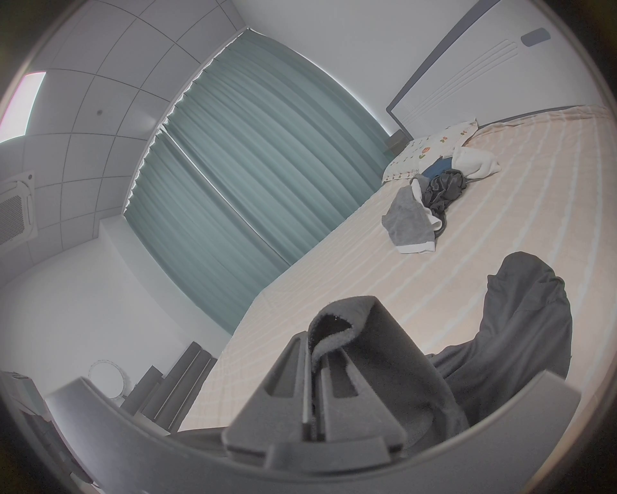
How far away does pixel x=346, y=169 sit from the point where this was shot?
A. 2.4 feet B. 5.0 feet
B
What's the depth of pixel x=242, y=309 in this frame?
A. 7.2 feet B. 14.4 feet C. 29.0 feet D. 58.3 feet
A
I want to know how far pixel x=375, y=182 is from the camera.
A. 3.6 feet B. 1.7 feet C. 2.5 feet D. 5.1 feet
D
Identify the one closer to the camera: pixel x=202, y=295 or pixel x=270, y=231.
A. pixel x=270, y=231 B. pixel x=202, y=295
A
